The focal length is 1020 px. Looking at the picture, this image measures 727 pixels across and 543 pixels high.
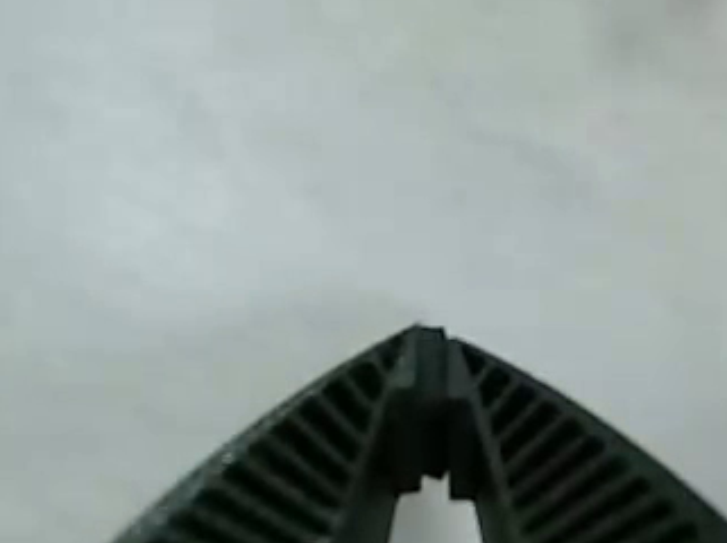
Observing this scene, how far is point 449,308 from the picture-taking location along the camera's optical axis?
0.144 m

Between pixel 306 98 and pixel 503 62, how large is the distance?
0.095 feet

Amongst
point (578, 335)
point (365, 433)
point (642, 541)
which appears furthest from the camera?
point (578, 335)

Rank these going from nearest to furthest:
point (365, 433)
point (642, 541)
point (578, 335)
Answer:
point (642, 541) → point (365, 433) → point (578, 335)

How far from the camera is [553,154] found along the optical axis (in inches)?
5.61

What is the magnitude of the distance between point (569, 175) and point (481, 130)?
0.047 feet

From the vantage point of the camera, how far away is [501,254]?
143 millimetres

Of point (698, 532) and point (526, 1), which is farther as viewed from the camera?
point (526, 1)

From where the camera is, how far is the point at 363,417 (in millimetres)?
118

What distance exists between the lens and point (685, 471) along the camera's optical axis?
0.448ft

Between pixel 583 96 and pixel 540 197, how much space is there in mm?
16

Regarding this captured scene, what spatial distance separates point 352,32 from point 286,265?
3.5 centimetres

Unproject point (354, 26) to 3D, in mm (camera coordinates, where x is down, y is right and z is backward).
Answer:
(-36, -1, -149)

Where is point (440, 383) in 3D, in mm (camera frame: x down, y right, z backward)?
(14, 9, -125)

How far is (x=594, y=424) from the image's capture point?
109 millimetres

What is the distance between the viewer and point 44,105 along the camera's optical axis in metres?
0.157

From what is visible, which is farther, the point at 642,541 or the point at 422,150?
the point at 422,150

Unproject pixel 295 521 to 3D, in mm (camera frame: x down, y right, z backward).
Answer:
(24, -6, -101)

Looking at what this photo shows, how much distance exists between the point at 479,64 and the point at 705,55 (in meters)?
0.032

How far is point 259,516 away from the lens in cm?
10.0

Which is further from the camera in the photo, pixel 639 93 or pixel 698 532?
pixel 639 93

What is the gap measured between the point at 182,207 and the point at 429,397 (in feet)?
0.167

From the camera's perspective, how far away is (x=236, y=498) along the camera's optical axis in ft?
0.334
